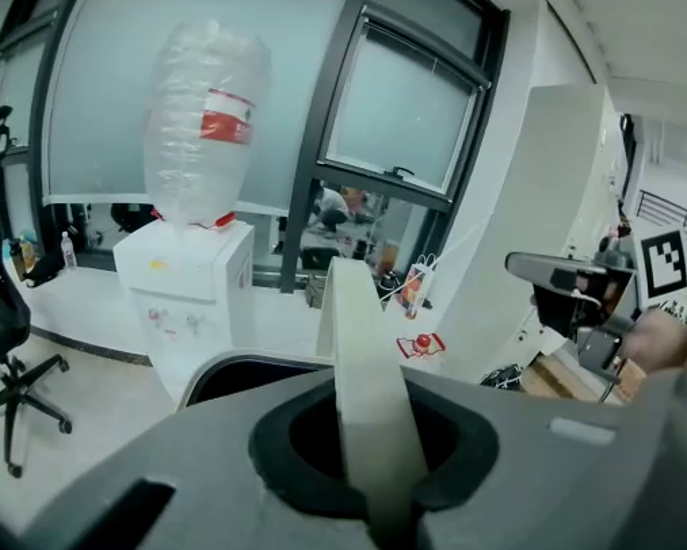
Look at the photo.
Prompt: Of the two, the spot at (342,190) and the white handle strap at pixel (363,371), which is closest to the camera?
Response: white handle strap at pixel (363,371)

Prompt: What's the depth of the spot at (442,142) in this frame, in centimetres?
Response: 99.7

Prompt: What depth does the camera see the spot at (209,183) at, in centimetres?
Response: 38.6

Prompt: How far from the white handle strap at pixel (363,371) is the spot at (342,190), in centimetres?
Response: 116.0

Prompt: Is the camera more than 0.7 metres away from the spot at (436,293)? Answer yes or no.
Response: Yes

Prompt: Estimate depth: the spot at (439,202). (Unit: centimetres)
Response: 113.4

